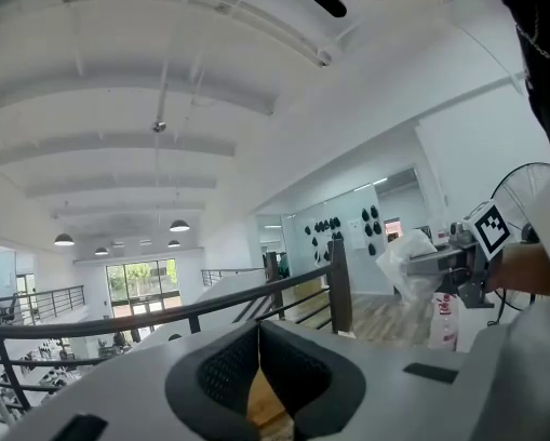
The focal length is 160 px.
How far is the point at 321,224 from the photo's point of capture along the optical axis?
421.2 centimetres

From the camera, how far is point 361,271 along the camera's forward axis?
11.006 feet

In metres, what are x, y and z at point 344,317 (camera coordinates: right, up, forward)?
(0.832, -1.093, 1.643)

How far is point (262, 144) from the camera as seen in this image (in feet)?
9.526

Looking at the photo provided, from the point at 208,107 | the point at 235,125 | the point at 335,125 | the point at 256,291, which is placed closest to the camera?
the point at 256,291

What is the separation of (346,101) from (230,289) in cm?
293.5

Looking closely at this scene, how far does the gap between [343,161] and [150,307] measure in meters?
8.210

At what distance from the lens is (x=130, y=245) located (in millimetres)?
4792

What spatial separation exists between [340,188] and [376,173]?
81.1cm

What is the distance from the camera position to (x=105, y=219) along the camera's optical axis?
4.000 meters

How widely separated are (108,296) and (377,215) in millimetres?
9742

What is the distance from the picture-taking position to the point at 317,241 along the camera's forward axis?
430.6 centimetres

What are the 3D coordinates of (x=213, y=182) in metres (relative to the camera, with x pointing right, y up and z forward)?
(-1.847, 1.206, 4.738)

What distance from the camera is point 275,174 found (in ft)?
8.666

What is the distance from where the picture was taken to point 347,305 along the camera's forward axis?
169.4 cm

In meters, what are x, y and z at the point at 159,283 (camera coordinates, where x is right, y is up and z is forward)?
(-4.926, -2.629, 5.595)

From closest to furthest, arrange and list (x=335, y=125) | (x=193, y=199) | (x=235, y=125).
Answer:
(x=335, y=125) < (x=235, y=125) < (x=193, y=199)

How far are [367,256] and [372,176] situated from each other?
163.2 cm

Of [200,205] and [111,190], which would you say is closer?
[111,190]

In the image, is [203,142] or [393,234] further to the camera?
[393,234]

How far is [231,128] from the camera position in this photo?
3026mm

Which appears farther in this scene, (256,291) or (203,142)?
(203,142)

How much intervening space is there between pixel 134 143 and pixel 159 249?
4.708m
